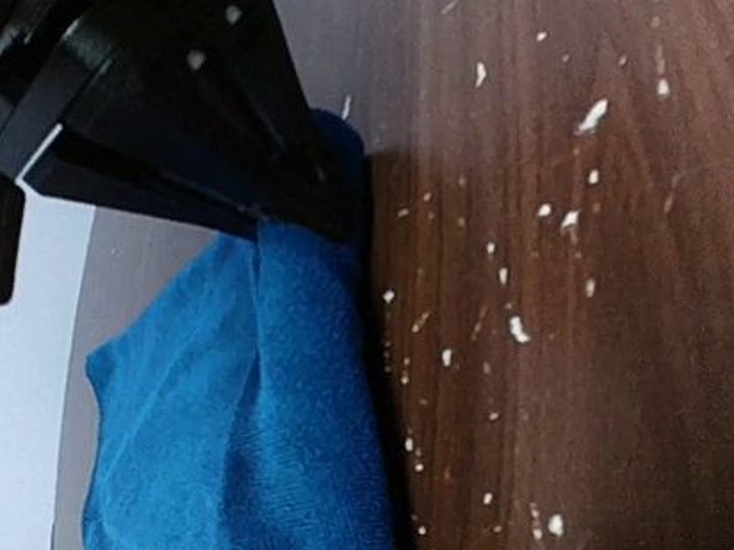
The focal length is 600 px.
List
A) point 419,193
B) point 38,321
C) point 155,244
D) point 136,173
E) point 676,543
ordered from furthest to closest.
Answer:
point 38,321 > point 155,244 > point 419,193 > point 136,173 > point 676,543

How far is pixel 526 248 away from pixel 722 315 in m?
0.047

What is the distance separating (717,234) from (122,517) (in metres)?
0.290

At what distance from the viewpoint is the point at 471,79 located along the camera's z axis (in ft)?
0.491

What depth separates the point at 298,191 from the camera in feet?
0.476

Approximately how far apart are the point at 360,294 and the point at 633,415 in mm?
91

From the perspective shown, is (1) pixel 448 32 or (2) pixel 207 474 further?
(2) pixel 207 474

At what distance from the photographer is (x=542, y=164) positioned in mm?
124

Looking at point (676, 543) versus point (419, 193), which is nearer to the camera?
point (676, 543)

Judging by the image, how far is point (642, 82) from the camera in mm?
106

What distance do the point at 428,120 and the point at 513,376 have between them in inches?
3.03

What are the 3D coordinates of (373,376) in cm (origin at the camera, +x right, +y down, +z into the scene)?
(0.2, 2.7, 15.7)

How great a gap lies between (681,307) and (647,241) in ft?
0.047

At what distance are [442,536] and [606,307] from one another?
0.201ft

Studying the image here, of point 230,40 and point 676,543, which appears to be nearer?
point 676,543

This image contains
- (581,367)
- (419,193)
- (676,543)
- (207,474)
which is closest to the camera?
(676,543)

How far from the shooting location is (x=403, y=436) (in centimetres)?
14.2

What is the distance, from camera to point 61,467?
536mm

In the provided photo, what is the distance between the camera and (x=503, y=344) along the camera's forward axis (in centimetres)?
12.3

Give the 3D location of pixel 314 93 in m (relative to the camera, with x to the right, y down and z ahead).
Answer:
(-0.020, -0.070, 0.223)

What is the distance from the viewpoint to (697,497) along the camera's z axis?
8.1cm

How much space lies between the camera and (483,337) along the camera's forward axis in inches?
5.04

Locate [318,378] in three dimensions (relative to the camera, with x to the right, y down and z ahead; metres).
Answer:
(-0.011, 0.023, 0.132)
